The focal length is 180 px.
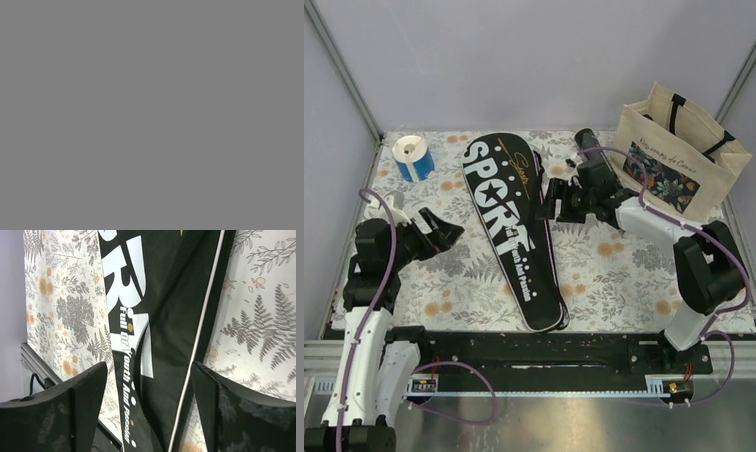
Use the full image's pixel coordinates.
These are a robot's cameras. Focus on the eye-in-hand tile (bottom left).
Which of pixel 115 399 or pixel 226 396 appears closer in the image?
pixel 226 396

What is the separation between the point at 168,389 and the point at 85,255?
286mm

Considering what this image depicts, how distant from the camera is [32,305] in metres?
0.535

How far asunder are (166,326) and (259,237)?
12.7 centimetres

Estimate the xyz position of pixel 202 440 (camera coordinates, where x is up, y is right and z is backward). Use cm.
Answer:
(-13.8, 7.4, -25.4)

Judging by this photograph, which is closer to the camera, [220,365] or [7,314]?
[220,365]

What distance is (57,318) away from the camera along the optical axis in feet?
1.472

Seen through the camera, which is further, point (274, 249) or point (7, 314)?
point (7, 314)

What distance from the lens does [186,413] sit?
0.801 ft

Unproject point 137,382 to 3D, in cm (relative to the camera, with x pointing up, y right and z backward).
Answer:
(-5.6, -1.7, -26.0)

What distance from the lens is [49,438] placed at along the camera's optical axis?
0.067 m

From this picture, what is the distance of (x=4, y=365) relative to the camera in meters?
0.650

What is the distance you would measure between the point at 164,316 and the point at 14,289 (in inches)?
22.79

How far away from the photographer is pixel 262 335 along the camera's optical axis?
185 millimetres

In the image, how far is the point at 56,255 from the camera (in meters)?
0.400

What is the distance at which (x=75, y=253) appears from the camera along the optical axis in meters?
0.354

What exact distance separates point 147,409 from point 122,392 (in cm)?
5.5

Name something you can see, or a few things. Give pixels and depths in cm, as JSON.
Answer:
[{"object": "case", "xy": [162, 322], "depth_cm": 22.2}]
